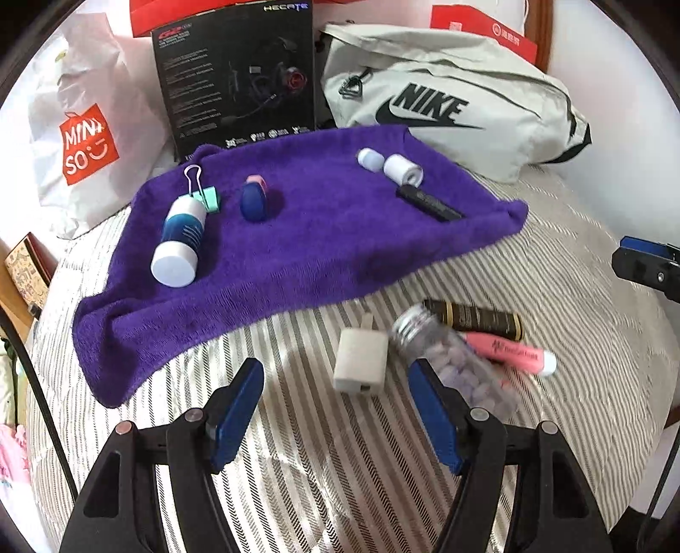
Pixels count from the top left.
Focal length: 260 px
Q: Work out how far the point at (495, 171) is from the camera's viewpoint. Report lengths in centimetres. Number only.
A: 27.6
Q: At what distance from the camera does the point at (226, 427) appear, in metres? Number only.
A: 0.071
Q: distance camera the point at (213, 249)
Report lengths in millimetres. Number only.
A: 201
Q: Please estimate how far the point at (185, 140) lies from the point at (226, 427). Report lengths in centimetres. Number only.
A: 37.9
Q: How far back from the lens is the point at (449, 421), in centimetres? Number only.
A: 7.0
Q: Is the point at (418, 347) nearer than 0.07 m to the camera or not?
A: no
